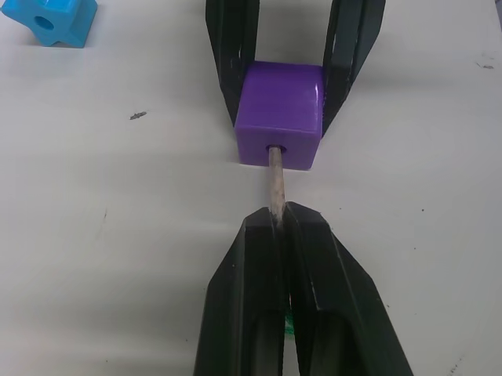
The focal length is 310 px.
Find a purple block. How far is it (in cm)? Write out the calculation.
Position in the image: (281, 113)
Edge pixels: (238, 111), (321, 118)
Size in pixels = sqrt((321 - 238)^2 + (118 - 111)^2) = 83 px
Actual size ≈ 2.8 cm
Distance = focal length * actual size / size in pixels = 310 * 2.8 / 83 = 10.5 cm
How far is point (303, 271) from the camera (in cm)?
6.5
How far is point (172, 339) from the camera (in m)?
0.10
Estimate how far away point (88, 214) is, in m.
0.12
